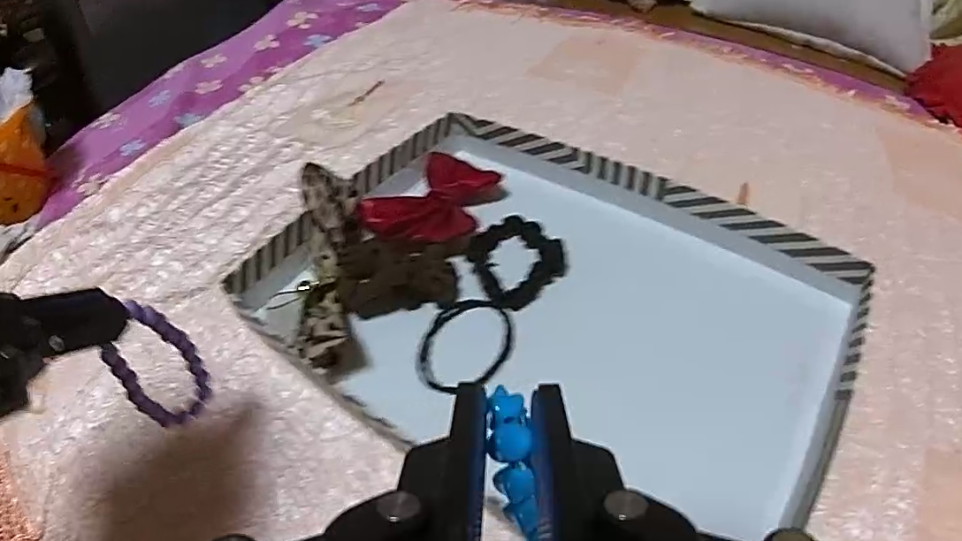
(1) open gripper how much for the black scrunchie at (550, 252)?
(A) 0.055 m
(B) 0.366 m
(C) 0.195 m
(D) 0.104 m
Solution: A
